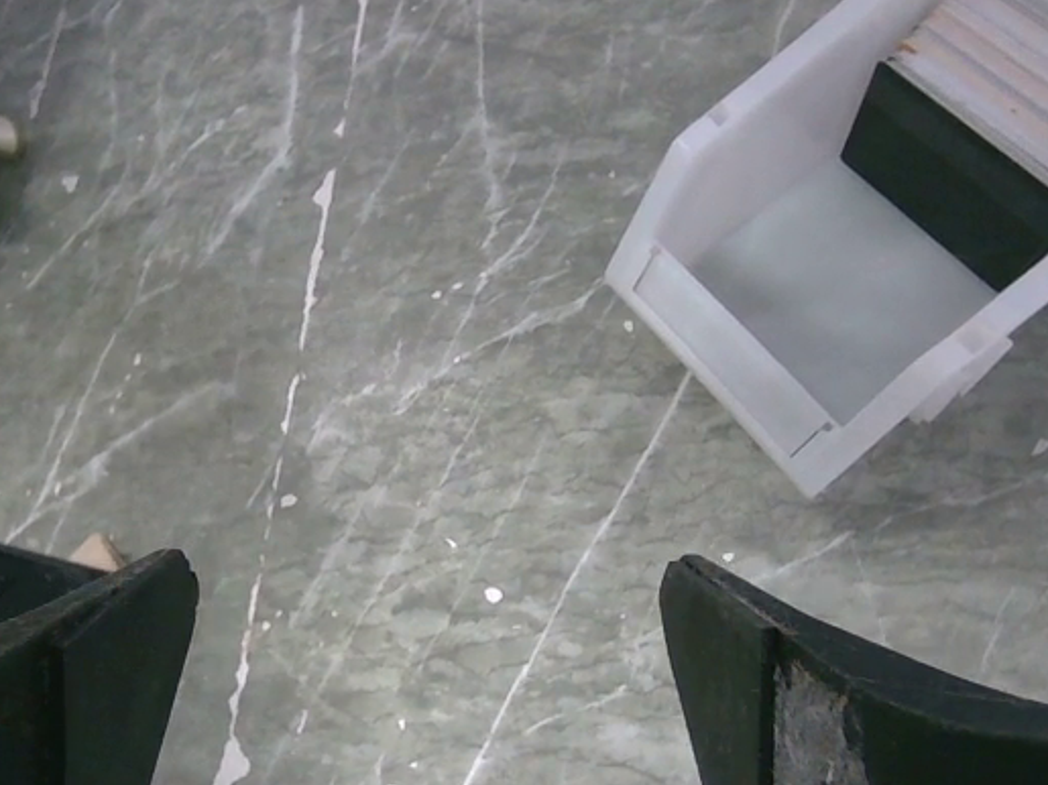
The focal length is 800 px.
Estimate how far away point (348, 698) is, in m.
0.356
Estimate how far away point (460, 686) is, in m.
0.341
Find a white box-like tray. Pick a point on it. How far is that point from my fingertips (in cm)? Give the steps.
Where the fingertips would meet: at (440, 564), depth ~ 14.9 cm
White box-like tray: at (829, 322), depth ~ 32.2 cm
Forward = object depth - fingertip depth = 32.2 - 14.9 = 17.3 cm
Right of the fingertips ~ 15.4 cm
Down from the fingertips ~ -7.8 cm
Straight-line distance = sqrt(forward**2 + right**2 + down**2) = sqrt(17.3**2 + 15.4**2 + (-7.8)**2) = 24.4 cm
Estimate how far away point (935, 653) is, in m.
0.289
